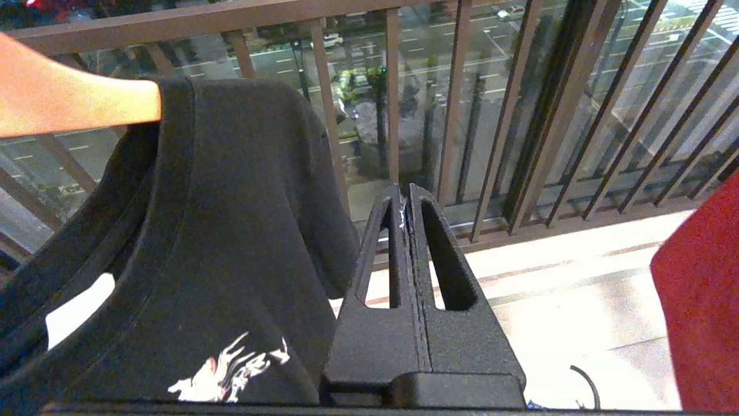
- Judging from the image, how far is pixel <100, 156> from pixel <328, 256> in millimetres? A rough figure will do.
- As the crow flies, pixel <100, 156> to pixel <328, 256> is 633 millimeters.
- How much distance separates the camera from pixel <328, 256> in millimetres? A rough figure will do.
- The depth at pixel <328, 256> is 448 millimeters.
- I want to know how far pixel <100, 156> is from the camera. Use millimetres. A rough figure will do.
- Pixel <100, 156> appears at a camera distance of 780 millimeters.
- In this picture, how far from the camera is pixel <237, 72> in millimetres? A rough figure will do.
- From where the picture was taken, pixel <237, 72> is about 668 millimeters away.
